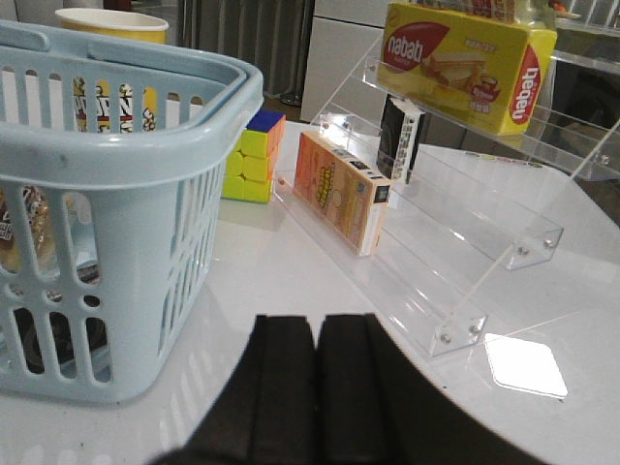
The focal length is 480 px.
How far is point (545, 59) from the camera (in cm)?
41.2
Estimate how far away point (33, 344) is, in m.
0.285
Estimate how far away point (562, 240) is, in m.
0.609
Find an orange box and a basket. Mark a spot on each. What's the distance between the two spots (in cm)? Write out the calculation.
Orange box: at (345, 193), depth ≈ 49.6 cm
Basket: at (108, 213), depth ≈ 21.2 cm
Offset in the image plane ≈ 13.0 cm
Depth offset = 49.6 - 21.2 = 28.4 cm
Straight-line distance = sqrt(offset in the image plane^2 + depth offset^2) = sqrt(13.0^2 + 28.4^2) = 31.2 cm
